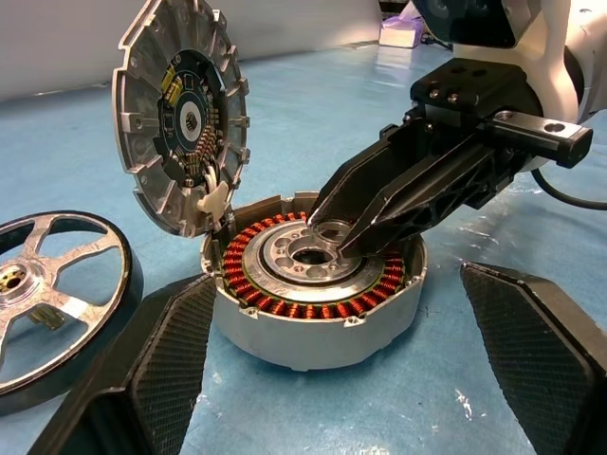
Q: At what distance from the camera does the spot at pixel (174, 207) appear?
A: 13.5cm
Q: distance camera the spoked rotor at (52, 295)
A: 13.8cm
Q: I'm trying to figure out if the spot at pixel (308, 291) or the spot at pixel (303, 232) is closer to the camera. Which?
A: the spot at pixel (308, 291)
